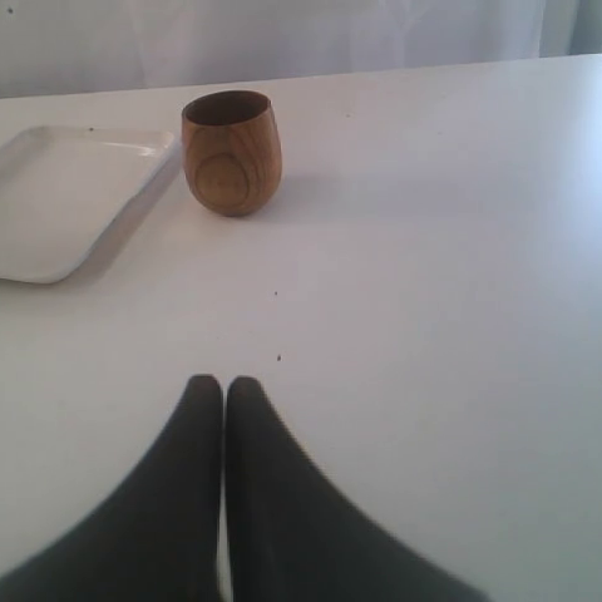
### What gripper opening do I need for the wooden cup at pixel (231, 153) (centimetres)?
7.4 cm

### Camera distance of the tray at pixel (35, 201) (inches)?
21.5 in

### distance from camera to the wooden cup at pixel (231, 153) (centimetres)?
44.3 cm

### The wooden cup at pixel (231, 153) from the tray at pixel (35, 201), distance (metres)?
0.200 m

